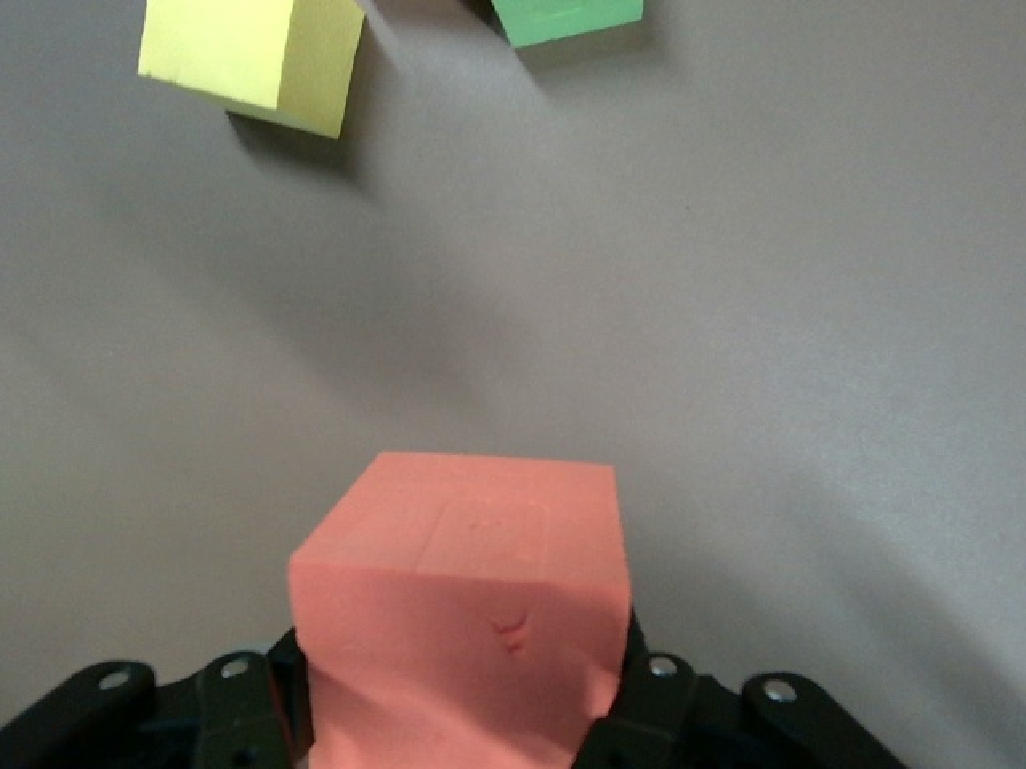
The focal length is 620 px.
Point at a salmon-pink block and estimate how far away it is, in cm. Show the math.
Position in the image: (460, 588)
Endpoints: (294, 611), (629, 611)
Size in the image = 629 - 294 = 335 px
Real size ≈ 6.1 cm
Depth = focal length × real size / size in the image = 620 × 6.1 / 335 = 11.3 cm
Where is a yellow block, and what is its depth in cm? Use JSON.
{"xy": [273, 60], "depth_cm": 24.6}
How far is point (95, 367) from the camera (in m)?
0.35
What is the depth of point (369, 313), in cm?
32.4
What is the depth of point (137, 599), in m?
0.38
